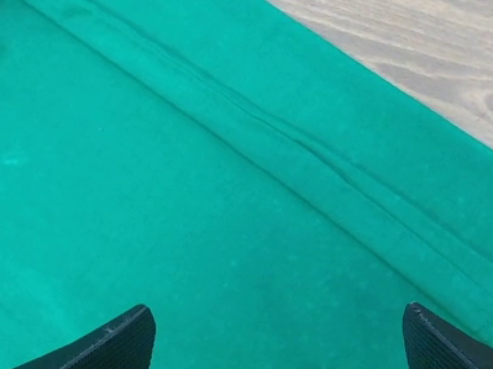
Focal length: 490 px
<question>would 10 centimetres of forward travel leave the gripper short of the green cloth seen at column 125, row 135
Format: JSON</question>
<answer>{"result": true}</answer>
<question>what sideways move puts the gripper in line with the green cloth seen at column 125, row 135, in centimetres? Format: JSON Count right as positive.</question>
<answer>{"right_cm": -8.9}</answer>
